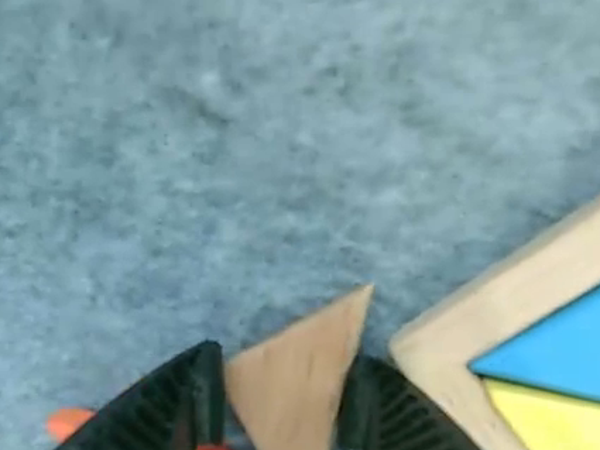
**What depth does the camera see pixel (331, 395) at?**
133 millimetres or so.

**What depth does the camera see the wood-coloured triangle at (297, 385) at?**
133 millimetres or so.

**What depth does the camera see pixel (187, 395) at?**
107 millimetres or so.

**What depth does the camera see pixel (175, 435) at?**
98 millimetres or so.

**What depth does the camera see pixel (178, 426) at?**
100 millimetres or so.

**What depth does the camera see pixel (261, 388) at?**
134 millimetres or so.

